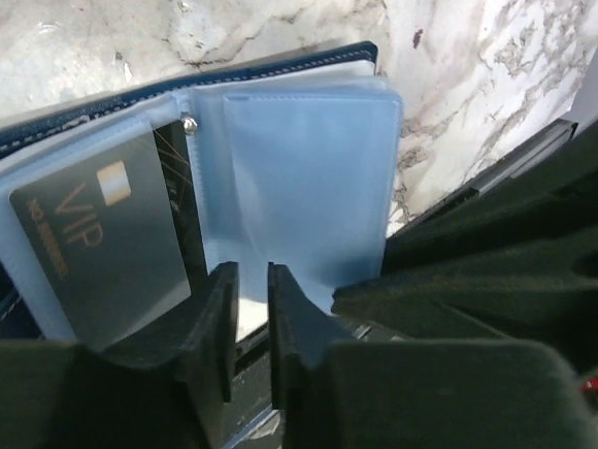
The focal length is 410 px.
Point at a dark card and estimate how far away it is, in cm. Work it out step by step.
Location: (97, 221)
Endpoints: (46, 274), (173, 217)
Span in the image = sqrt((173 - 46)^2 + (274 - 217)^2) = 139 px
True span: about 4.2 cm
Distance from the camera = focal length * true span / span in the image = 410 * 4.2 / 139 = 12.4 cm
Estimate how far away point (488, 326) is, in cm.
13.7
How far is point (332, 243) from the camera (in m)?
0.153
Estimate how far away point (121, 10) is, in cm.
10.8
